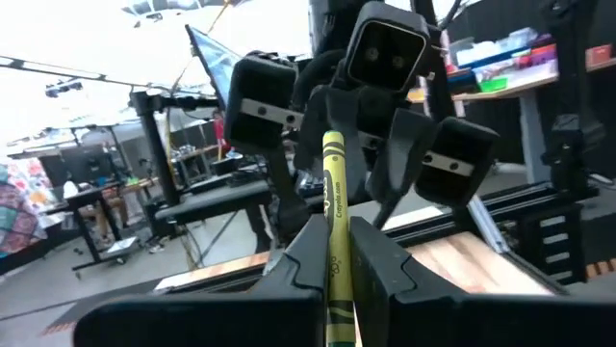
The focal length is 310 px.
Query: Distance of the spot at column 529, row 252 relative to the yellow-green crayon at column 333, row 183?
Result: 0.71 meters
Query: Tell me the distance from the viewpoint to the yellow-green crayon at column 333, row 183.
Result: 0.11 meters
Query: What distance is there between the spot at column 61, row 176 and the spot at column 524, row 180?
Result: 6.10 meters
Query: Pick the nearer of the spot at column 61, row 176 and the spot at column 116, row 20.
Result: the spot at column 116, row 20
